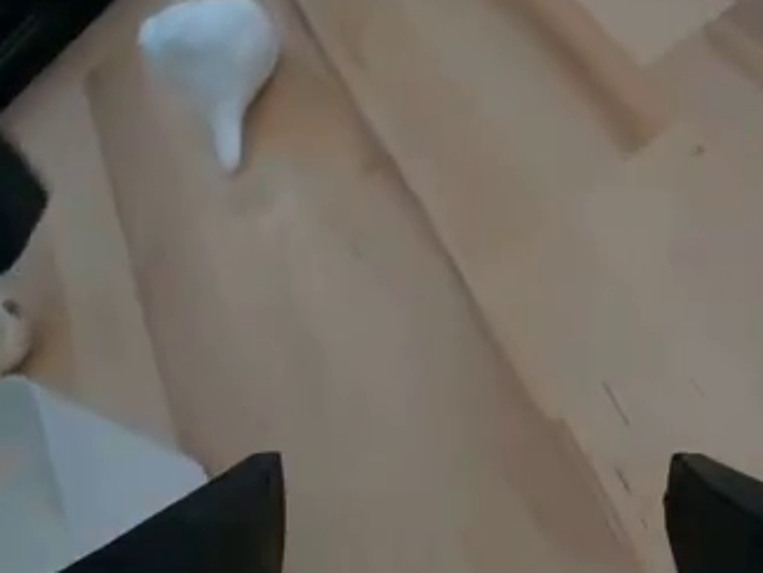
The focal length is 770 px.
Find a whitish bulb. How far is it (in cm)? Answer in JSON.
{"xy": [210, 43], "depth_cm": 33.4}
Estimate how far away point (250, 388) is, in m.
0.309
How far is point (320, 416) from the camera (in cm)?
28.7
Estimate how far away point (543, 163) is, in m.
0.275
